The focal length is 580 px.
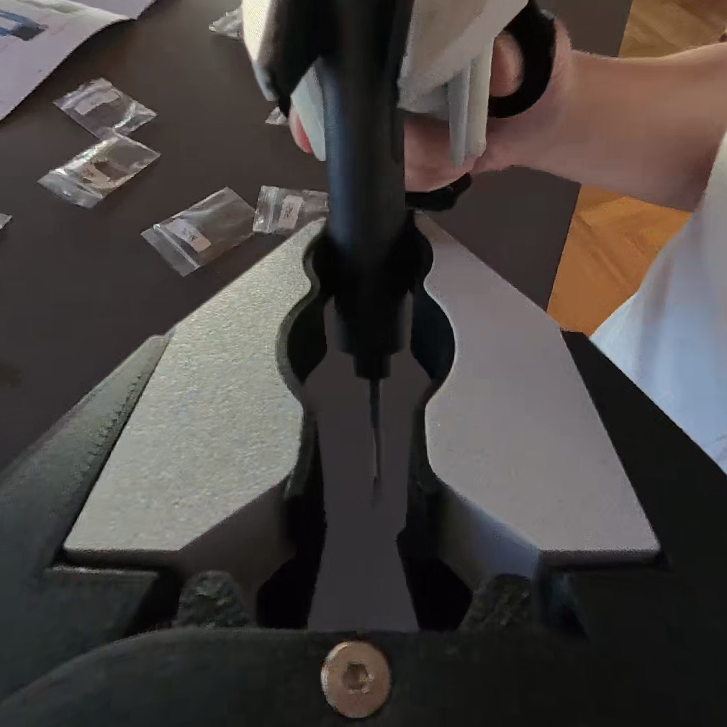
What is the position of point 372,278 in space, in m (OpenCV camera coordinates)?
(0.002, -0.018, 0.118)

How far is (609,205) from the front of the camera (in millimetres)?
1826

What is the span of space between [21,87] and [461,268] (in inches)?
16.34

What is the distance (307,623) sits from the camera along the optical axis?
0.238 metres

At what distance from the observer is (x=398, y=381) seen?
0.948 feet

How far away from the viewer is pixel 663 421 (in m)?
0.081

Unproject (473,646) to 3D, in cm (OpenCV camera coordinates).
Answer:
(1.0, 2.5, 5.7)

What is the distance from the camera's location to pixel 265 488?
7.4cm

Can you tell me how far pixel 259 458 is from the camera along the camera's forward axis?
0.078 m

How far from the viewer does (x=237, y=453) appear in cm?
7.8

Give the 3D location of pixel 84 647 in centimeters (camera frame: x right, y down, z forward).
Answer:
(-2.7, 2.6, 6.1)

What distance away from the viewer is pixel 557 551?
2.65 inches

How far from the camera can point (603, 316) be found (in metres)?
1.612
